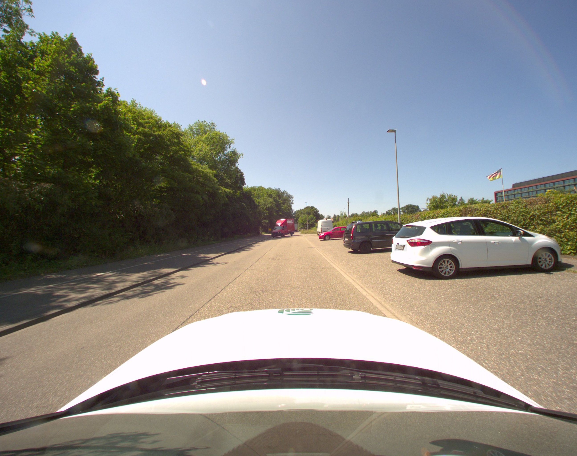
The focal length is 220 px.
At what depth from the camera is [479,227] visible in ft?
19.2

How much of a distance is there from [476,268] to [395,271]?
81.6 inches

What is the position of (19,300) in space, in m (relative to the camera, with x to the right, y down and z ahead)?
(-6.66, 1.78, 5.26)

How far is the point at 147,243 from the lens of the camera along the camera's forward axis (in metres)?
16.7

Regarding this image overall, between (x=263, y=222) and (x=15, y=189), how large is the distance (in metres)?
61.3

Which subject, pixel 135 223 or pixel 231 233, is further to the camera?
pixel 231 233

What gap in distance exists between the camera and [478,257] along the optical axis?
5749 mm

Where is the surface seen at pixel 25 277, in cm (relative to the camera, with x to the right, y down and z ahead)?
(-943, 178, 762)

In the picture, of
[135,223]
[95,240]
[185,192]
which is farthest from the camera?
[185,192]

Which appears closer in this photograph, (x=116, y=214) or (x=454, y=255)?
(x=454, y=255)

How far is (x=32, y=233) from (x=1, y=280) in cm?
335

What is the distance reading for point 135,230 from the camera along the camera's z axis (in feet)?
49.0

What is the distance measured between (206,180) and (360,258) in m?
21.7

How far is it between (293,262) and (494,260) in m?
6.76

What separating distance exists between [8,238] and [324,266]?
41.3 feet

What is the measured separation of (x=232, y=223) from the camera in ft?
111

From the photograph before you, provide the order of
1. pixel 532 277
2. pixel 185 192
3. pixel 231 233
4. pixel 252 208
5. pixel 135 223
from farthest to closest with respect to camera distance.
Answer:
pixel 252 208
pixel 231 233
pixel 185 192
pixel 135 223
pixel 532 277

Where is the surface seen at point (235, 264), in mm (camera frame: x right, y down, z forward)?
(-2604, 1696, 9821)

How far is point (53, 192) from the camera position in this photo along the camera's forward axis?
8.81 m

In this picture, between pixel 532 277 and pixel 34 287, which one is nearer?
pixel 532 277

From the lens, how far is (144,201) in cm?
1417

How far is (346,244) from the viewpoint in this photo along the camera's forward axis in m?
12.4

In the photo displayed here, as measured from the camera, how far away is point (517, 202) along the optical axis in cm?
852
